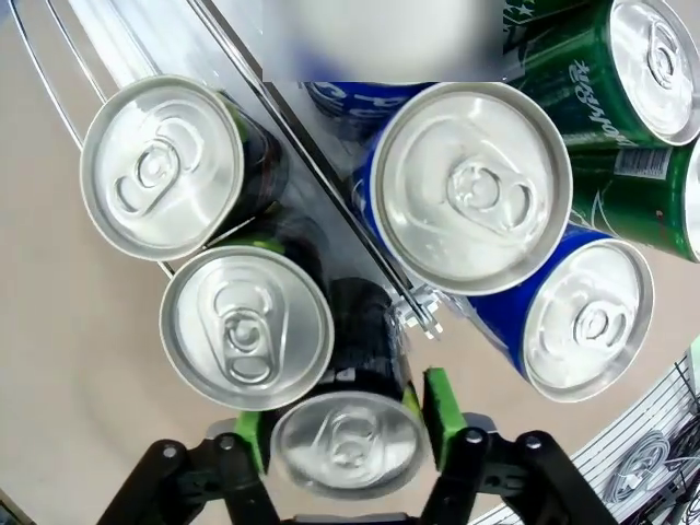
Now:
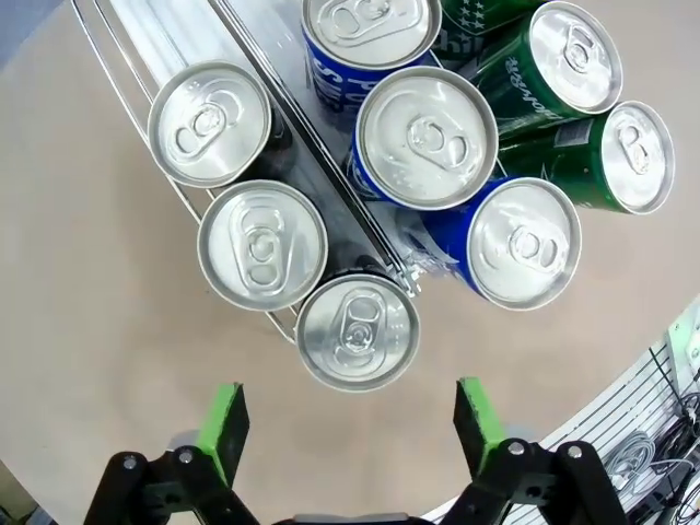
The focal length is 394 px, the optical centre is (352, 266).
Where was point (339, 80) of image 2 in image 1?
[341, 95]
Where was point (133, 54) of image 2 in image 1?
[94, 55]
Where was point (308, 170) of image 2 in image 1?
[305, 183]
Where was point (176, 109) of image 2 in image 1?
[115, 149]
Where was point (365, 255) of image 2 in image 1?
[375, 284]
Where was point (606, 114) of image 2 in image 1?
[690, 146]
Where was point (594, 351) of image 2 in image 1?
hidden
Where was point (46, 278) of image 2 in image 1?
[22, 313]
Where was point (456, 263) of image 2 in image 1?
[506, 348]
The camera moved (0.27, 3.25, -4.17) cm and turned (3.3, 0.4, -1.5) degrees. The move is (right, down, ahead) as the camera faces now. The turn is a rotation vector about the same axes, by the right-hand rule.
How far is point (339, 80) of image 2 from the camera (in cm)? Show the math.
Same point in image 1: (341, 95)
Lens distortion: too large to triangulate
Estimated depth ≈ 14.4 cm
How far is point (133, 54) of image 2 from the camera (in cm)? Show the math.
Same point in image 1: (94, 55)
Lens distortion: too large to triangulate
Estimated depth ≈ 23.7 cm
